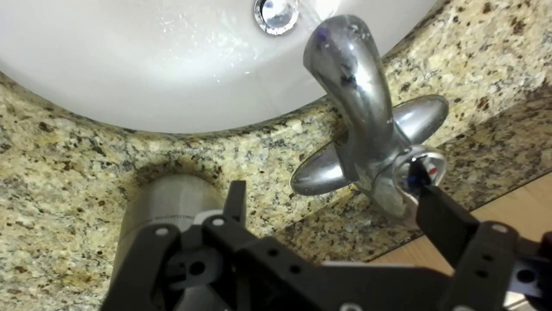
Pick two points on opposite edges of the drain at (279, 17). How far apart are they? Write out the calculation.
Real size ≈ 3.3 cm
Edges: (254, 17), (298, 17)
Size in the image = 298 - 254 = 44 px
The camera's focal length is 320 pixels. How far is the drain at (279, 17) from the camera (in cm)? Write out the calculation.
Distance from the camera = focal length × real size / size in the image = 320 × 3.3 / 44 = 24.0 cm
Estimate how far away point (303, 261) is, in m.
0.09
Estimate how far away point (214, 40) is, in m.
0.24
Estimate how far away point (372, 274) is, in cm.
9.2
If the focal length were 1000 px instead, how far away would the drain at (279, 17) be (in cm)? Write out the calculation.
Distance from the camera = focal length × real size / size in the image = 1000 × 3.3 / 44 = 75.0 cm
